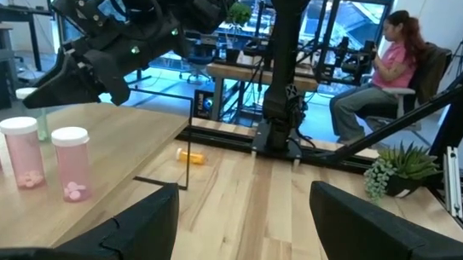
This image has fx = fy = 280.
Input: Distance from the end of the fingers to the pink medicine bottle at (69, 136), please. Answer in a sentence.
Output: The separation between the fingertips and the pink medicine bottle at (69, 136) measures 17.7 cm.
